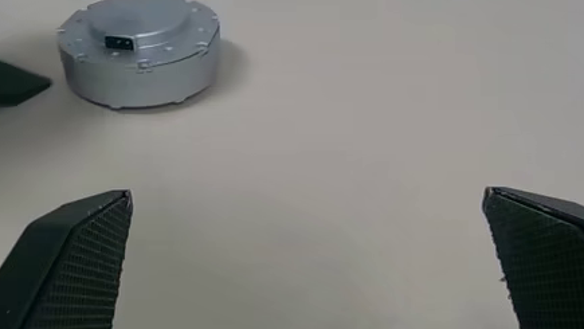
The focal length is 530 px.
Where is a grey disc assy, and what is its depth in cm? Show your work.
Location: (141, 49)
Edges: (61, 54), (218, 46)
Size in pixels = √((218 − 61)² + (54 − 46)²) = 157 px
True size ≈ 8.3 cm
Distance from the camera = focal length × true size / size in pixels = 530 × 8.3 / 157 = 28.0 cm
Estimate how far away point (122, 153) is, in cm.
25.8
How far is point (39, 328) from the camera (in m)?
0.06
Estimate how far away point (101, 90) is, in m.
0.28
